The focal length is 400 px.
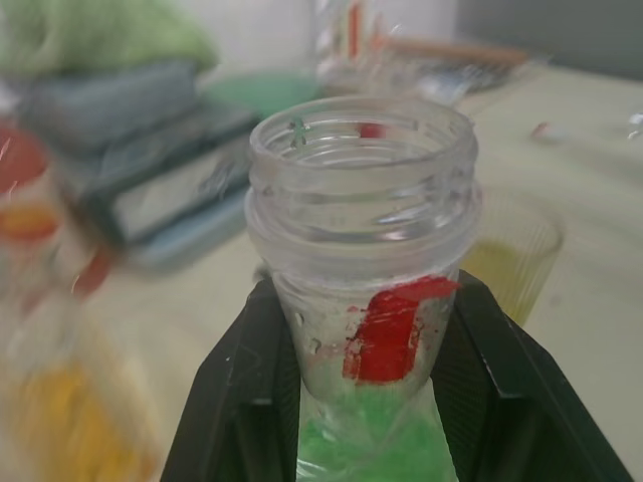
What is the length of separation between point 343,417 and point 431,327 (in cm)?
2.8

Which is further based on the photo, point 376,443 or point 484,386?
point 376,443

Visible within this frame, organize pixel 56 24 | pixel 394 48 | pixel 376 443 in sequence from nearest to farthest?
1. pixel 376 443
2. pixel 56 24
3. pixel 394 48

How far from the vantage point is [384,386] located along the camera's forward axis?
68 millimetres

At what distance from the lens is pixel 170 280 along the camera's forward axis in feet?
1.110

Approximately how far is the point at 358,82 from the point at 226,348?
1.813 feet

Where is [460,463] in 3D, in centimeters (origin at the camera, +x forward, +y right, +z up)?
(6.7, 2.4, -3.8)

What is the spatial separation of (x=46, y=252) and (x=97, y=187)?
6.0 cm

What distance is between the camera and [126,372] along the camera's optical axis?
0.268 metres

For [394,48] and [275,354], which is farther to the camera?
[394,48]

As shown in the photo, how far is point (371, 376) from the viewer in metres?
0.066

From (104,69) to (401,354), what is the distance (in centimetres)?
34.8

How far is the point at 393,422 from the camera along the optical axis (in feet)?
0.257

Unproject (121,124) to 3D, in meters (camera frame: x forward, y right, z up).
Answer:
(0.317, -0.162, 0.094)

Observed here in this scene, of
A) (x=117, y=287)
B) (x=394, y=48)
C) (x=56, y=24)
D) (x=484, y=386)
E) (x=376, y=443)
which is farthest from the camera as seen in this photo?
(x=394, y=48)

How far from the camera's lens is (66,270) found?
29.7cm

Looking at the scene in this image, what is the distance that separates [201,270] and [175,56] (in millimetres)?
187

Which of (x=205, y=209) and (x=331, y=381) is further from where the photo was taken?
(x=205, y=209)

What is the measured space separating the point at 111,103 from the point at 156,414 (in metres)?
0.231

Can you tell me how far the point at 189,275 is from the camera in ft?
1.123

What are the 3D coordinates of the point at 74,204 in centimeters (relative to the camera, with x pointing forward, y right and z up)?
(29.0, -18.2, 2.7)

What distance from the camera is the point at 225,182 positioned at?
1.173 ft

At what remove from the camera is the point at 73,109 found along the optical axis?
0.966 feet
